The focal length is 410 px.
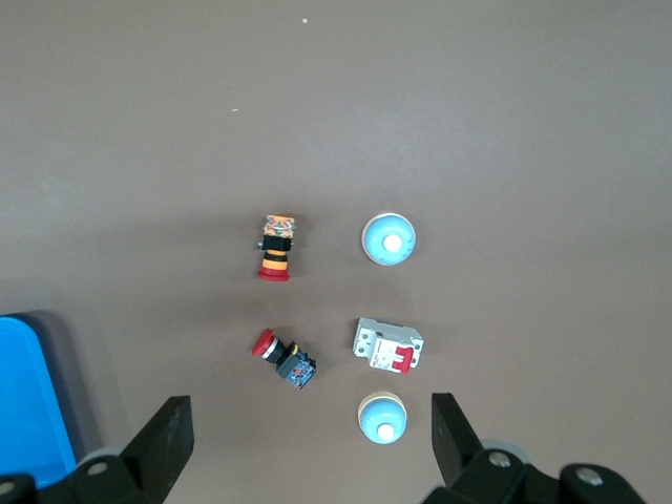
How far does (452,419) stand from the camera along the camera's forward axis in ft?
0.415

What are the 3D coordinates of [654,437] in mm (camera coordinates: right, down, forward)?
(442, 257, 563)

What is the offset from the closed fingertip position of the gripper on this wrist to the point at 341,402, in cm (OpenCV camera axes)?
(1.5, 14.0, 37.9)

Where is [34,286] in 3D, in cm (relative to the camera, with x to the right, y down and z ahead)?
(-37.9, 4.0, 50.1)

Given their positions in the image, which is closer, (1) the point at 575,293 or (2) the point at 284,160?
(2) the point at 284,160

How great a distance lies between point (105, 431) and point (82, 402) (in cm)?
4.9

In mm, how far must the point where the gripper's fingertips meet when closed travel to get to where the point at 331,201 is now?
354

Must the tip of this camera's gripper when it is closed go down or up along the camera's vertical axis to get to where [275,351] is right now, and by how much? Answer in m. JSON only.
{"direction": "down", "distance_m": 0.059}

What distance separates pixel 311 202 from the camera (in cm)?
49.6

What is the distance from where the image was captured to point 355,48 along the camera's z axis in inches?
18.34

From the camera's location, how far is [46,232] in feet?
1.612

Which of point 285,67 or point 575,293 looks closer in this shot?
point 285,67

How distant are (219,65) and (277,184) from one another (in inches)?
5.88

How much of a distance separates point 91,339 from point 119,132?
262mm

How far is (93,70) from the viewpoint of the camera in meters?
0.462

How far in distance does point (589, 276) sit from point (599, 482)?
0.504 metres

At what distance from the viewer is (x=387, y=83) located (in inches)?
18.63

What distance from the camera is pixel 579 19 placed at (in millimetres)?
466

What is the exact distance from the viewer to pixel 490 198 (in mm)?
500

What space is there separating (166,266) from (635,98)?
60.6cm

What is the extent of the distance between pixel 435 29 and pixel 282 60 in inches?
7.04

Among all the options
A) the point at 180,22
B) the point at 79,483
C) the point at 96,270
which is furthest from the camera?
the point at 96,270

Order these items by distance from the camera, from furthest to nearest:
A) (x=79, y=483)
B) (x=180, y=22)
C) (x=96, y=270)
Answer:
(x=96, y=270)
(x=180, y=22)
(x=79, y=483)

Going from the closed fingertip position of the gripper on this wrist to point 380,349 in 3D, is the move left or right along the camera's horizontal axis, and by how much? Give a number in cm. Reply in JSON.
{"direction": "right", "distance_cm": 5.9}

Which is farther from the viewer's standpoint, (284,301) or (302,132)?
(284,301)

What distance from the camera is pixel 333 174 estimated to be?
1.610 feet

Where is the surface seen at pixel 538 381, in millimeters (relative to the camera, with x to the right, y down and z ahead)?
(269, 173, 544)
